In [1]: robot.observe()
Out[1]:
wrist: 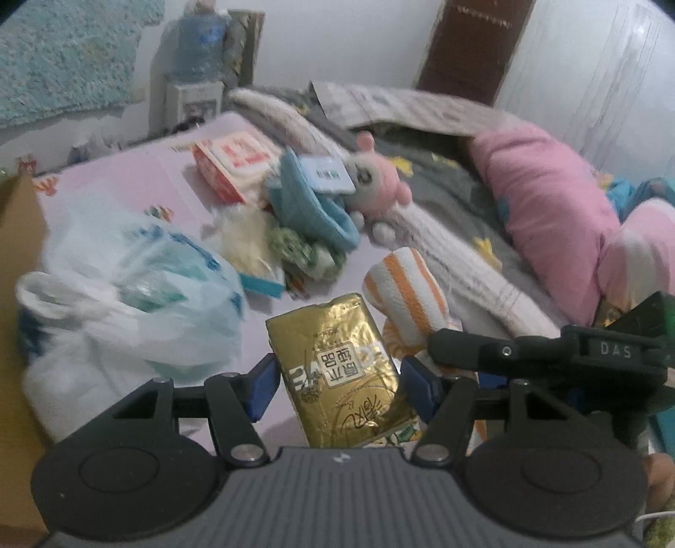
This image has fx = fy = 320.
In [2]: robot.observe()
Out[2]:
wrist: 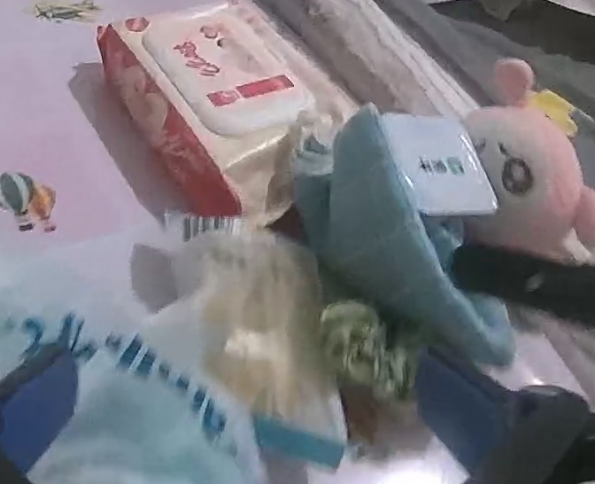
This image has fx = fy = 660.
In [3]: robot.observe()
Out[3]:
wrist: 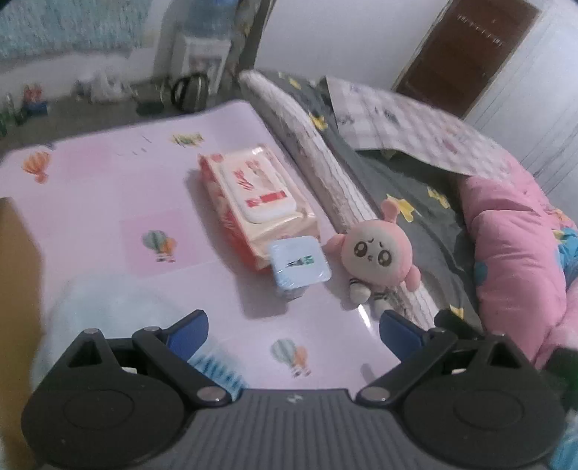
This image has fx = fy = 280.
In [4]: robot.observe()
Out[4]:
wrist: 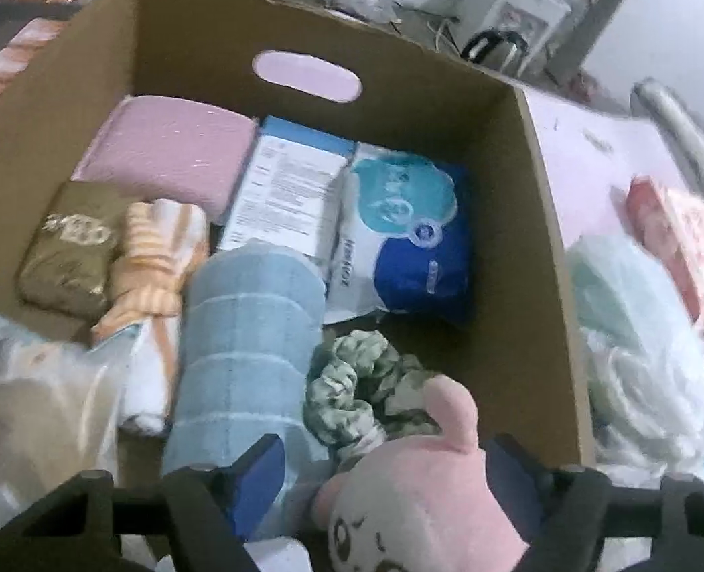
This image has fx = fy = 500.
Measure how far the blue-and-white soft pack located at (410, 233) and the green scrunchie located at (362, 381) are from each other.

~0.083 m

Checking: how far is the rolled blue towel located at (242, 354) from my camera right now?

~0.204 m

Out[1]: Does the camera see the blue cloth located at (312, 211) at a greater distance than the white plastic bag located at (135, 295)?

yes

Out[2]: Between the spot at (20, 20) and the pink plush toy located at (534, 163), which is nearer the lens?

the pink plush toy located at (534, 163)

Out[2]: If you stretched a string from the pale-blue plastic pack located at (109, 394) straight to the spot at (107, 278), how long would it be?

~0.148 m

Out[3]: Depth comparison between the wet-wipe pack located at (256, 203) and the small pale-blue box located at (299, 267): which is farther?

the wet-wipe pack

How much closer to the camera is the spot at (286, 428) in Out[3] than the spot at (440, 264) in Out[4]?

0.216 m

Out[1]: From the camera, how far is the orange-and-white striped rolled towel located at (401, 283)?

~0.191 m

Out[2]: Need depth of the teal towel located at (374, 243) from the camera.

~0.330 m

